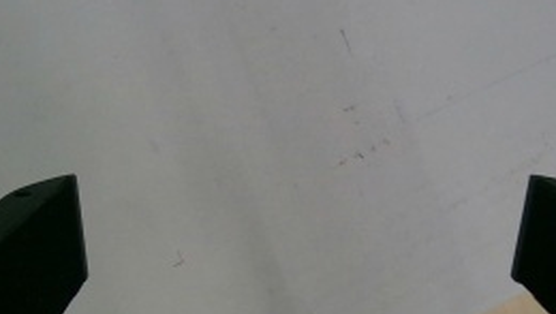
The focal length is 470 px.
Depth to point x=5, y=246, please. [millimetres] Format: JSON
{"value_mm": 68}
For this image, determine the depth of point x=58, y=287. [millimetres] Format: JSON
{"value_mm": 82}
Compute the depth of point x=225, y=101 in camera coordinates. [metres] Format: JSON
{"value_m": 0.260}
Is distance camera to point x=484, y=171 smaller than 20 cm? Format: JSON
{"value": false}
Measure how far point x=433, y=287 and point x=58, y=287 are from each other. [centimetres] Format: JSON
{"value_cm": 23.8}
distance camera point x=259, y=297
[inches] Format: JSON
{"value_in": 10.1}
